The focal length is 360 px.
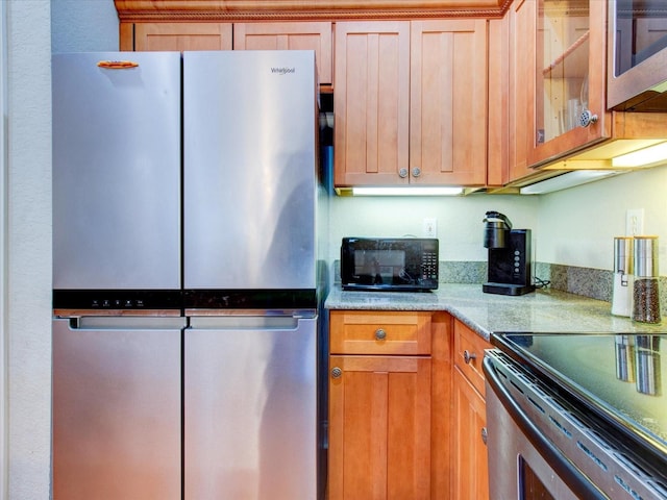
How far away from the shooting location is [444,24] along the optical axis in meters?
1.52

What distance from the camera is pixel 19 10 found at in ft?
4.33

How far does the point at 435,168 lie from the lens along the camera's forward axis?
1.55m

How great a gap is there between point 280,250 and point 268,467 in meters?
0.73

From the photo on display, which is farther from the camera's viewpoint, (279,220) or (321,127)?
(321,127)

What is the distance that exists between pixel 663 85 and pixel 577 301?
86 cm

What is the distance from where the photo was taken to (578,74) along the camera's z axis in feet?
3.27

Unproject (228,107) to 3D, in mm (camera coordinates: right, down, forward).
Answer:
(-356, -484, 1212)

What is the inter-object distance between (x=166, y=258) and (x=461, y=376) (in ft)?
3.55

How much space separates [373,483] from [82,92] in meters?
1.72

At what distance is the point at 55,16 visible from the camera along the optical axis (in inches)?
53.5

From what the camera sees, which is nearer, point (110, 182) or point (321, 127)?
point (110, 182)

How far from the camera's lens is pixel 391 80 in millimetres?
1533

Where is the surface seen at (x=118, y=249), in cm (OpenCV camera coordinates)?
(-74, 0, 122)

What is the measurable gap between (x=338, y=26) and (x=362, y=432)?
1647 millimetres

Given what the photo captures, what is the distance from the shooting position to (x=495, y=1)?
1.48m

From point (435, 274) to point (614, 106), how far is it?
0.84 metres

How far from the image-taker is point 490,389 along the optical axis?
80 centimetres

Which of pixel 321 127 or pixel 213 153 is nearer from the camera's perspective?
pixel 213 153

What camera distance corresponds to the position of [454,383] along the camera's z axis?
4.15 ft

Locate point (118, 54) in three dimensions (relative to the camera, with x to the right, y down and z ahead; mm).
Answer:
(-734, -666, 1215)
